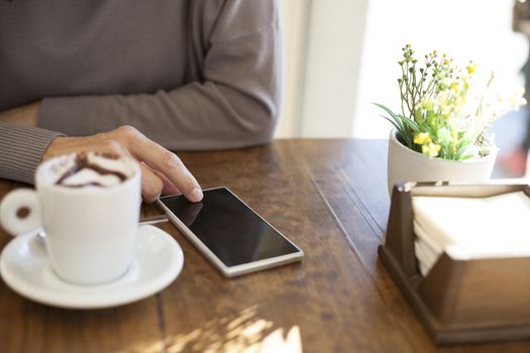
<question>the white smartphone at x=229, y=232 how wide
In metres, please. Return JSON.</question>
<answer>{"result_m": 0.065}</answer>
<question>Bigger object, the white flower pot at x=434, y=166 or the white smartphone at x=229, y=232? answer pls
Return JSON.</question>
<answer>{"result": "white smartphone"}</answer>
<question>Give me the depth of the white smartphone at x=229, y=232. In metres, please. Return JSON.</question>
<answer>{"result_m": 0.872}</answer>
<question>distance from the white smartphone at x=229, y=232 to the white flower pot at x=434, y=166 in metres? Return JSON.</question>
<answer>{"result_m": 0.202}</answer>
